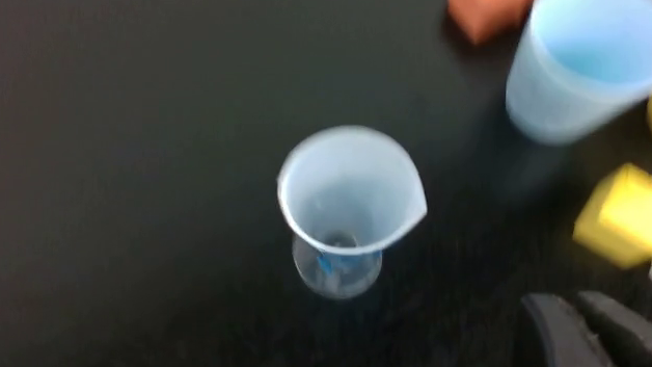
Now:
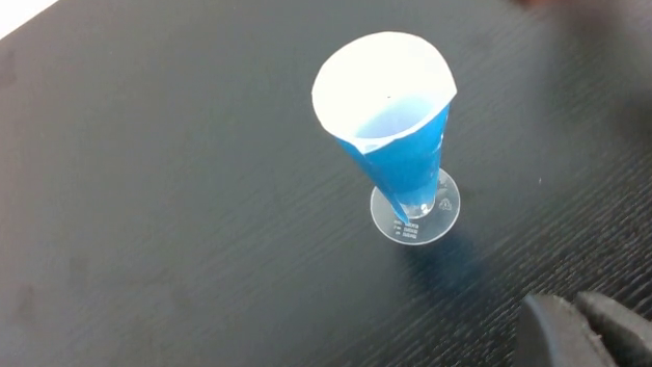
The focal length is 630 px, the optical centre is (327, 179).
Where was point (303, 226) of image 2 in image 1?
[219, 258]
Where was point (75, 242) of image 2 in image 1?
out of view
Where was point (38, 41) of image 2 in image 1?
out of view
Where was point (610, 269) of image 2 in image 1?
[510, 338]
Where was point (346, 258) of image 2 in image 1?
[262, 299]
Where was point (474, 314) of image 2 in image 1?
out of view
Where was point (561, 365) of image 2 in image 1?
on the gripper
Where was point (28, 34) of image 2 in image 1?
out of view
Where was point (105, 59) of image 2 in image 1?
out of view
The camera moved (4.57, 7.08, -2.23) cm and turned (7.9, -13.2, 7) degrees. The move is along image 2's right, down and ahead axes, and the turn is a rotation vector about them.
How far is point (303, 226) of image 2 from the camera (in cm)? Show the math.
Match in image 1: (219, 258)
Lens distortion: small
Corrected for the turn = (219, 258) rotated by (-7.9, 13.2, -7) degrees = (380, 351)
Disparity in y = 351 - 226 = 125 px
Pixels from centre = 351 - 179 = 172 px
Depth = (focal length × move down - pixels from centre × move ahead) / disparity = (630 × 7.08 - 172 × (-2.23)) / 125 = (4460.4 - (-383.56)) / 125 = 4843.96 / 125 = 38.8 cm
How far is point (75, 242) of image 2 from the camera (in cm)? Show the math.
Match in image 1: out of view, so can't triangulate
Estimated depth ≈ 42.4 cm
